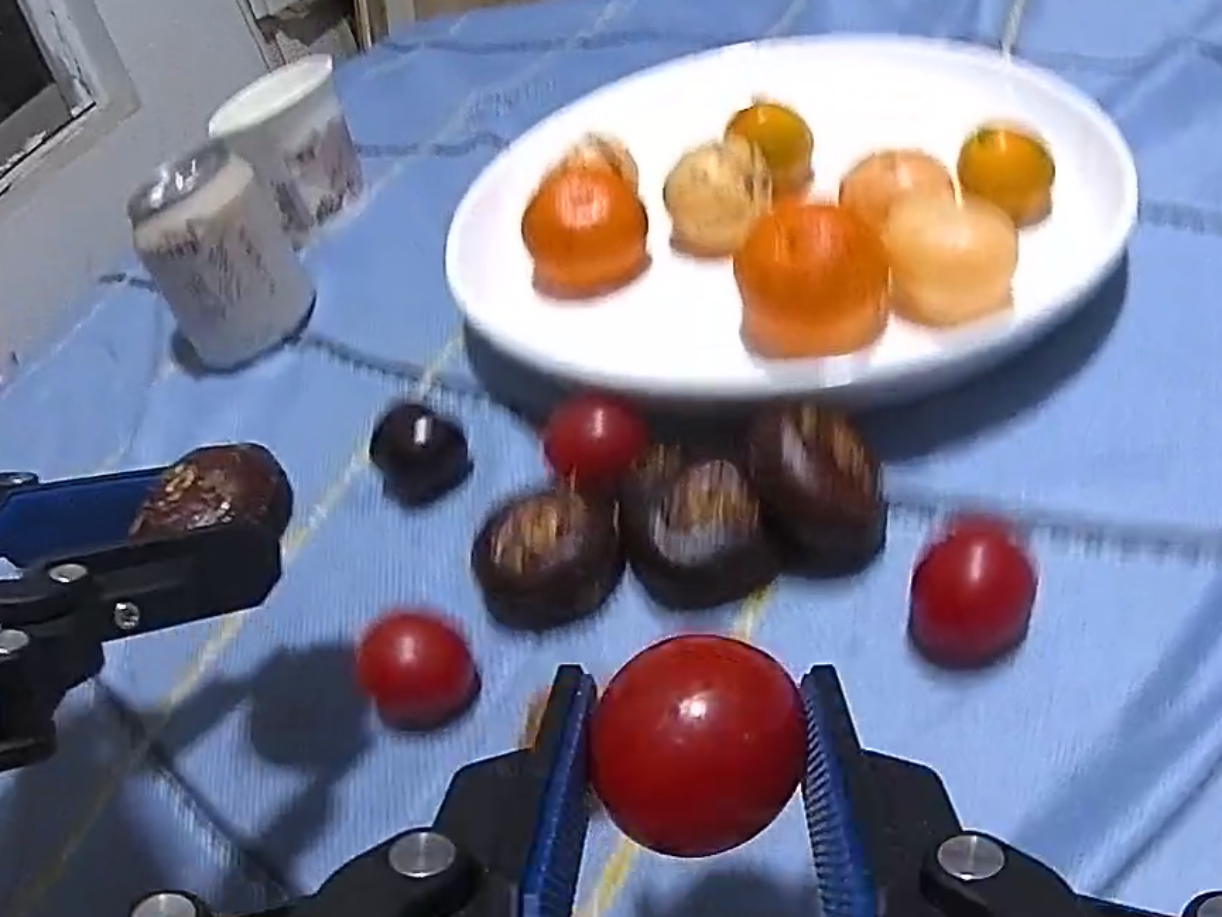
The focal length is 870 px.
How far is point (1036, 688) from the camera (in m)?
0.189
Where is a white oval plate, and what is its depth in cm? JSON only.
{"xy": [666, 335], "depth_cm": 29.2}
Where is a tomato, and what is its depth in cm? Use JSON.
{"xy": [697, 731], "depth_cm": 10.3}
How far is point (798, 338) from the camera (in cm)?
25.4
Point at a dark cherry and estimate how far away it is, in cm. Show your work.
Position in the image: (423, 457)
Edges: (395, 404), (442, 496)
Apparent span = sqrt((442 - 395)**2 + (496 - 404)**2) = 103 px
Actual span ~ 3.3 cm
Depth = focal length * actual span / apparent span = 870 * 3.3 / 103 = 27.9 cm
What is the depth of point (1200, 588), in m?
0.194
